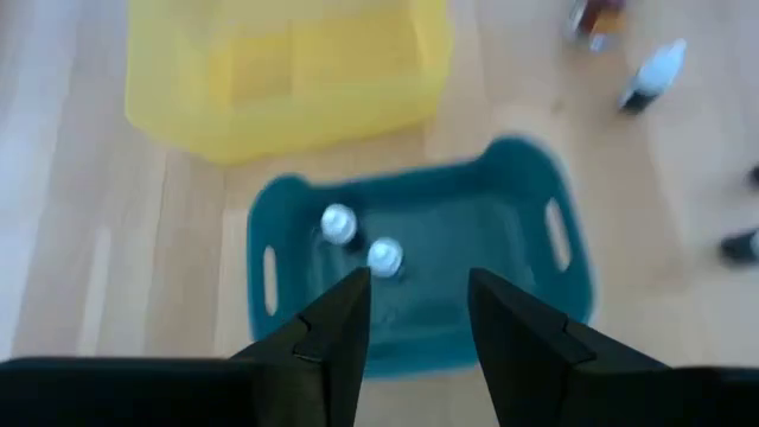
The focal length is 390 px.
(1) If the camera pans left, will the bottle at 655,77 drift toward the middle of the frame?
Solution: no
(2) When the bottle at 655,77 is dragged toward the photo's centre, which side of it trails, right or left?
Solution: right
